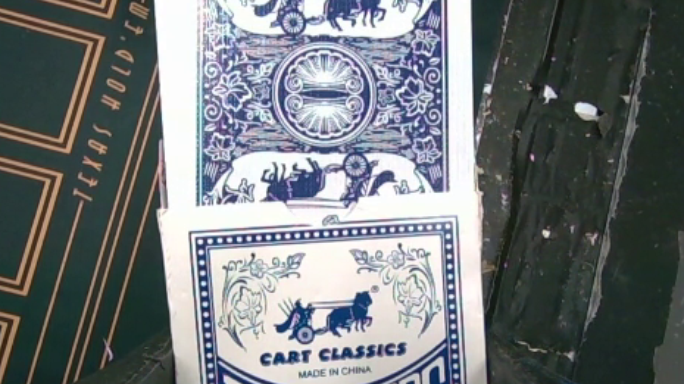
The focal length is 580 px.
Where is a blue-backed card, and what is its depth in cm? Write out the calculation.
Position in the image: (330, 89)
Endpoints: (162, 60), (469, 53)
Apparent size = sqrt((469 - 162)**2 + (60 - 53)**2) = 307 px
Real size ~ 6.4 cm
Distance = focal length * real size / apparent size = 580 * 6.4 / 307 = 12.1 cm
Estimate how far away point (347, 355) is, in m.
0.12
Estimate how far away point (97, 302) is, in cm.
35.4
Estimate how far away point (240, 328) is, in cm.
11.5
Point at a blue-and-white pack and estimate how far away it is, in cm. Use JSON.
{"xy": [330, 334], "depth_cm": 11.6}
